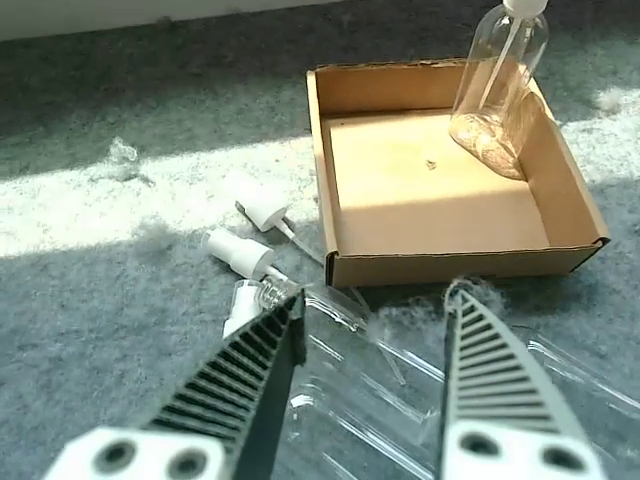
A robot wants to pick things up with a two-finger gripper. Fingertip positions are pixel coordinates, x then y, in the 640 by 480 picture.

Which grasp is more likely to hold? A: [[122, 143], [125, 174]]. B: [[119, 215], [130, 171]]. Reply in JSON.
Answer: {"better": "A", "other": "misses"}

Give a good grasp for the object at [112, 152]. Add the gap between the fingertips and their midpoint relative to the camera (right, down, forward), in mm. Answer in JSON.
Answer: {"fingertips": [[116, 180], [133, 139]], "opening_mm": 38, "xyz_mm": [-137, -56, 320]}

